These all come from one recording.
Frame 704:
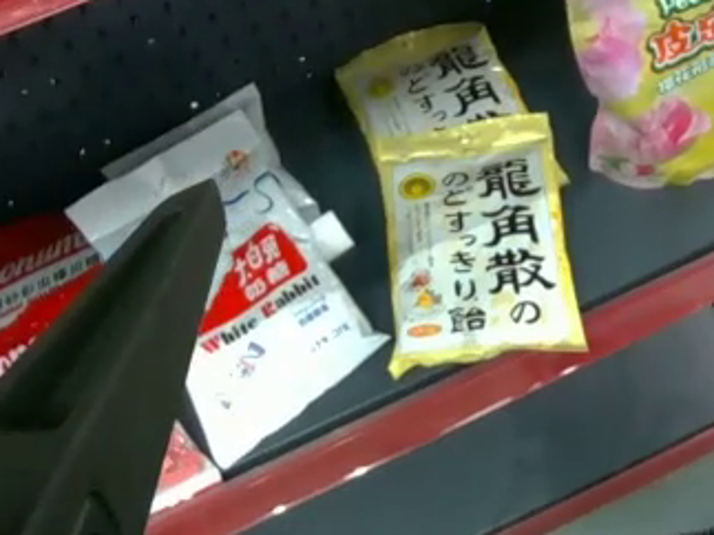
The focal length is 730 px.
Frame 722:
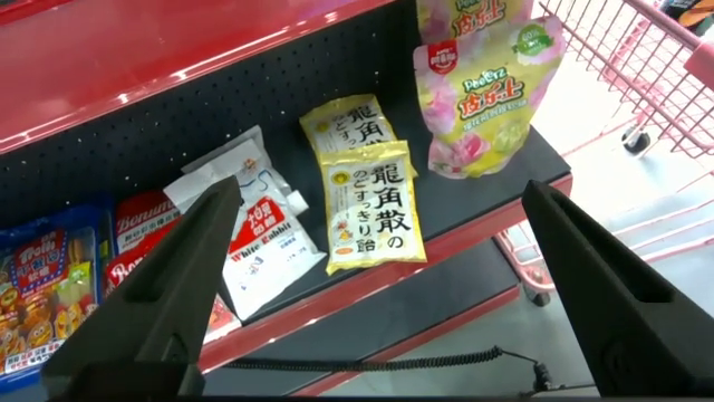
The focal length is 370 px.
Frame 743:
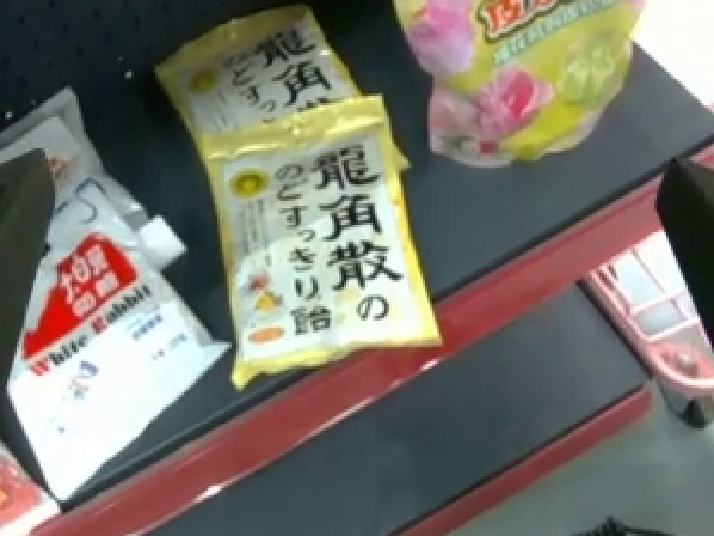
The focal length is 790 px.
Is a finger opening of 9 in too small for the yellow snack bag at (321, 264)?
no
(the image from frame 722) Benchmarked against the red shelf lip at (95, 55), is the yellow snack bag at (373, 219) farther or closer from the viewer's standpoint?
farther
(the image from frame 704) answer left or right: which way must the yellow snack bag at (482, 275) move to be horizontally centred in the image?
left
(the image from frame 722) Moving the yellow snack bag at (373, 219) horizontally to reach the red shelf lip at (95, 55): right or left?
left
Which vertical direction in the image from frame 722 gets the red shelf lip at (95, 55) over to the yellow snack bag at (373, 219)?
down
